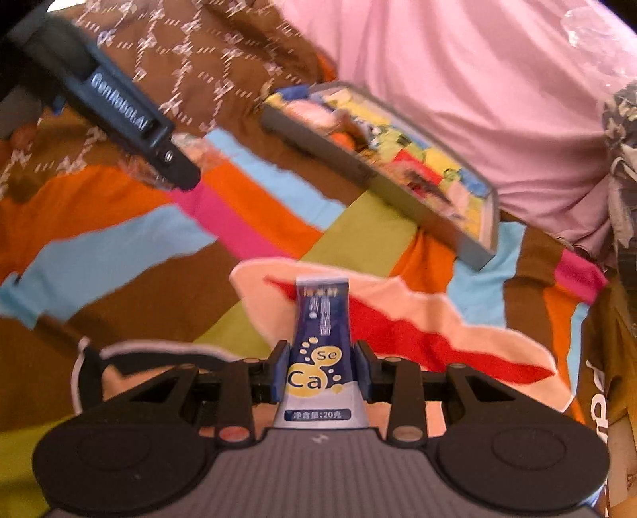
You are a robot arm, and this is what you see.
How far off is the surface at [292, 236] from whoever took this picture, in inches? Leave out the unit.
11.4
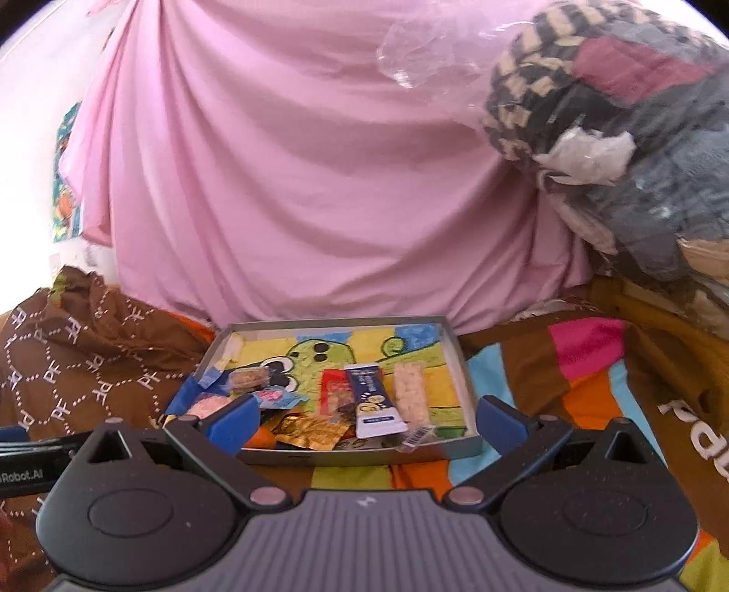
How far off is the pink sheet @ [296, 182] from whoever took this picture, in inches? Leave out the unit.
19.6
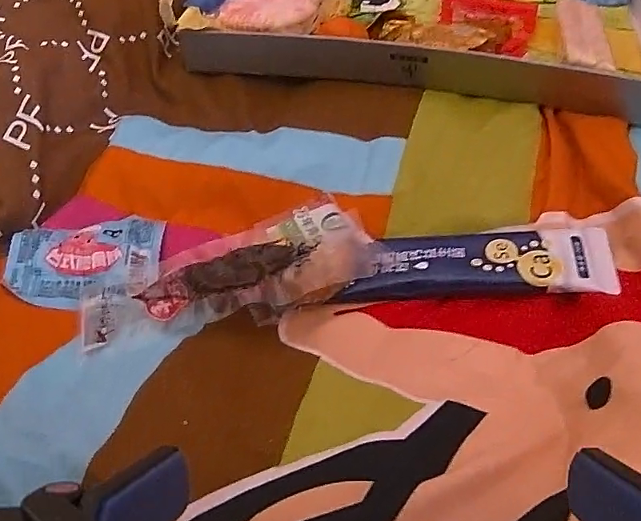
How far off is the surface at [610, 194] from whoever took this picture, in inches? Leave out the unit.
11.9
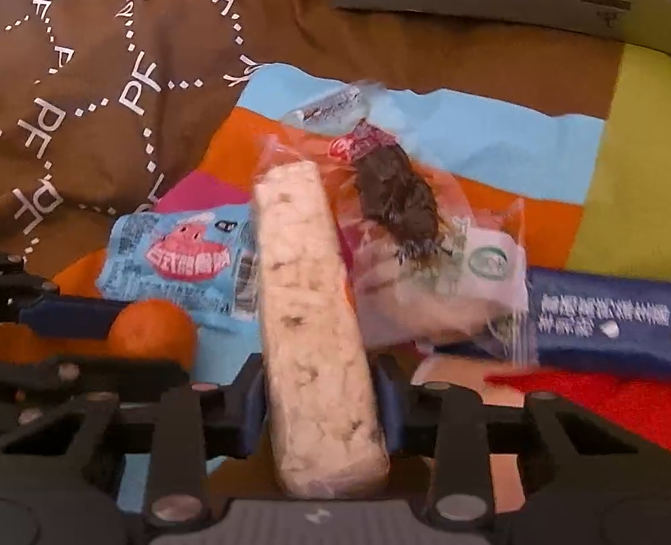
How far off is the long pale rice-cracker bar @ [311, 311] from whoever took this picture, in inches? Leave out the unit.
5.1
